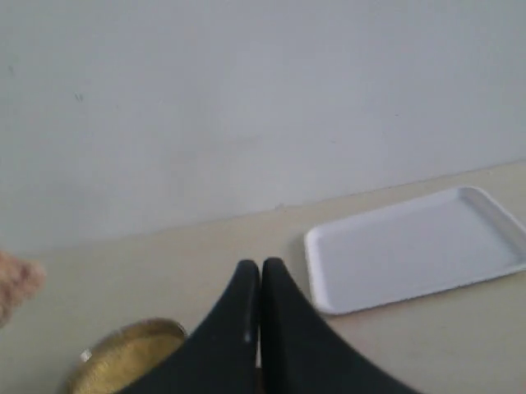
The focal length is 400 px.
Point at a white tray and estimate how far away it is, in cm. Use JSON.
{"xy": [452, 238], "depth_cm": 53.1}
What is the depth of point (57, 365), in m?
0.56
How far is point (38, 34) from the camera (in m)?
0.69
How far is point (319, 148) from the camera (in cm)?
68.8
